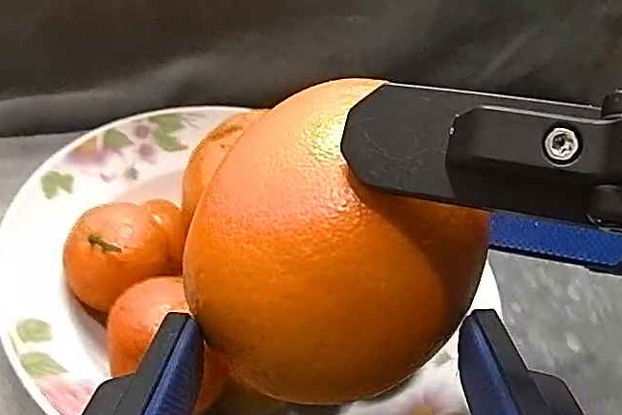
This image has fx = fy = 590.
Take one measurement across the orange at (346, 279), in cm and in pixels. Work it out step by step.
Actual span ~ 5.8 cm
Edge pixels: (234, 145), (419, 366)
Span in the image = sqrt((419 - 234)**2 + (366 - 145)**2) = 288 px
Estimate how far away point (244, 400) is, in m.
0.167
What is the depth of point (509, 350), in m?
0.102
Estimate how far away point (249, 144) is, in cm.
11.9
